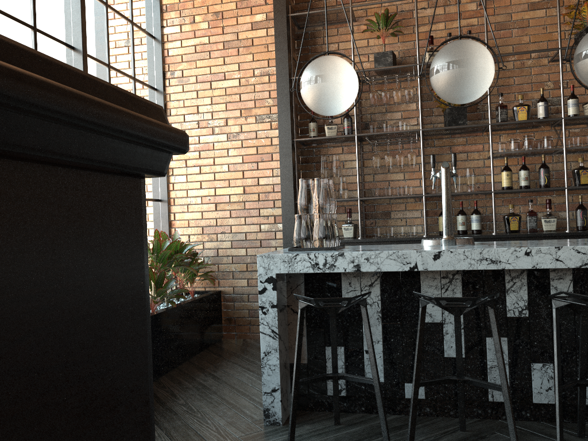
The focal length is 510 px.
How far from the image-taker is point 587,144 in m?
4.19

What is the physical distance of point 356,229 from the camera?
4.69 m

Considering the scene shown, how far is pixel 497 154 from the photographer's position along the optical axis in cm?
450

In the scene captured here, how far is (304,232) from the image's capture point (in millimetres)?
2895

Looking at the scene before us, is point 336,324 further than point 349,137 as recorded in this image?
No

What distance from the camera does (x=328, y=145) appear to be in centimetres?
499

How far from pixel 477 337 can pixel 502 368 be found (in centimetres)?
45

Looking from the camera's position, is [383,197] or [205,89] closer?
[383,197]

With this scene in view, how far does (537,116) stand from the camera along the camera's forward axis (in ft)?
14.3

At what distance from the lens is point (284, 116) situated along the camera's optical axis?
465 centimetres

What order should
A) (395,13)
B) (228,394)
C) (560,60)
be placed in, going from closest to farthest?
(228,394)
(560,60)
(395,13)

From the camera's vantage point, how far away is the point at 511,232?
436 cm

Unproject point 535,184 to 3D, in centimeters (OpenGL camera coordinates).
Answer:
(215, 32, -454)

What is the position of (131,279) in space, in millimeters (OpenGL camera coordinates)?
(-122, -45, -384)

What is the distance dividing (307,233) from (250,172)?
1.97 meters

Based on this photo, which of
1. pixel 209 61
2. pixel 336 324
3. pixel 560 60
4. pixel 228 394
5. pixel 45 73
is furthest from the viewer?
pixel 209 61

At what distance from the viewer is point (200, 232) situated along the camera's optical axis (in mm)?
4851

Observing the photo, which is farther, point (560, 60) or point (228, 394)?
point (560, 60)

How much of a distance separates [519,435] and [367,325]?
90 centimetres

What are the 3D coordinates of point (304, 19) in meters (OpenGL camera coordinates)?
(0.10, 1.99, -5.02)

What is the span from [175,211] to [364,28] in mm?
2523

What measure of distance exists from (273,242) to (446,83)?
2.41m

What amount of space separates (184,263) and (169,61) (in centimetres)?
205
